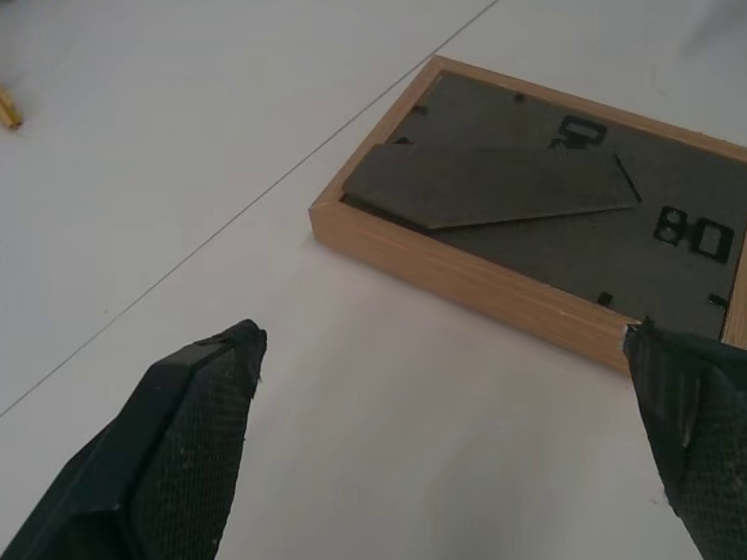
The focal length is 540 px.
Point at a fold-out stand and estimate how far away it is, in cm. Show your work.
Pixel: (494, 187)
Opposite edges: (345, 183), (637, 195)
Span in pixels = √((637 − 345)² + (195 − 183)²) = 292 px
Real span ≈ 12.1 cm
Depth = focal length × real span ÷ span in pixels = 540 × 12.1 ÷ 292 = 22.4 cm
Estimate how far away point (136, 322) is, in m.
0.23
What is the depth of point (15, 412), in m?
0.21
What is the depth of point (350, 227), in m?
0.22
